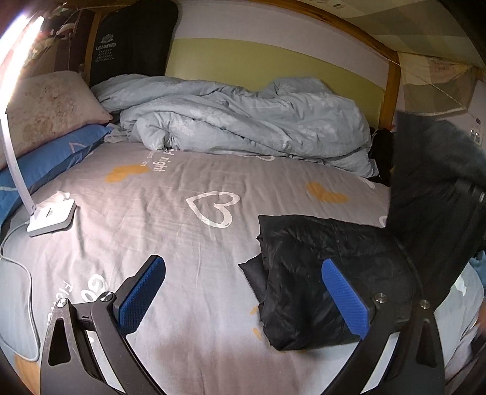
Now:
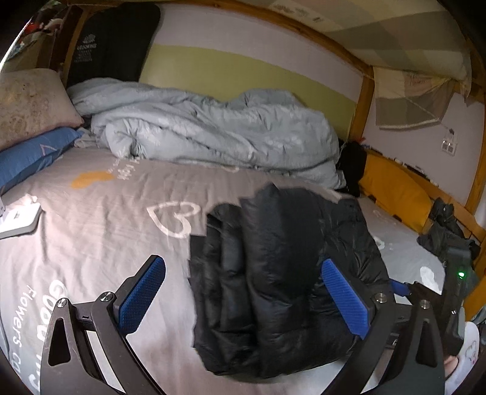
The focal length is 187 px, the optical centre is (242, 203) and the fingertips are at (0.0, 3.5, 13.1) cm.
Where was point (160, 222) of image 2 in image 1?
[200, 213]
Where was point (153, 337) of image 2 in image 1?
[195, 325]
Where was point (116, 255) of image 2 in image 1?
[158, 247]
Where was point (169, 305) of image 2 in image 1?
[213, 295]
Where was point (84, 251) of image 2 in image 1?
[124, 244]
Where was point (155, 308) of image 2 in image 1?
[198, 298]
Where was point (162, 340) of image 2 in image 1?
[204, 328]
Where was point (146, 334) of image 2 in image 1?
[189, 324]
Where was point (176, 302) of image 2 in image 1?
[220, 292]
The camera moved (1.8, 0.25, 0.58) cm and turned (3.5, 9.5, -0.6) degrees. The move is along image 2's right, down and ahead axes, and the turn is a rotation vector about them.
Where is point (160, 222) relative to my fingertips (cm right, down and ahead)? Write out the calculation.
Same point in image 1: (200, 213)
Lens distortion: small
With the camera's turn undone = (200, 213) rotated by (-3.5, -9.5, 0.6) degrees = (165, 225)
Shift in x = 165 − 160 = 5 px, too small to triangulate
Depth ≈ 34.4 cm
Right of the camera ≈ -16.2 cm
Down from the camera ≈ 3.9 cm
Offset = (right, down, depth) − fingertips = (-16.2, 3.9, 34.4) − (0.0, 3.5, 13.1) = (-16.2, 0.4, 21.3) cm
If I closed now, would that point be between the fingertips? no
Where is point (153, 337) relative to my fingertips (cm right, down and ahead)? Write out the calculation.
Same point in image 1: (195, 325)
Lens distortion: too large to triangulate
Depth ≈ 15.2 cm
Right of the camera ≈ -10.0 cm
Down from the camera ≈ 15.1 cm
Offset = (right, down, depth) − fingertips = (-10.0, 15.1, 15.2) − (0.0, 3.5, 13.1) = (-10.0, 11.6, 2.1) cm
If I closed now, would that point be between the fingertips? no
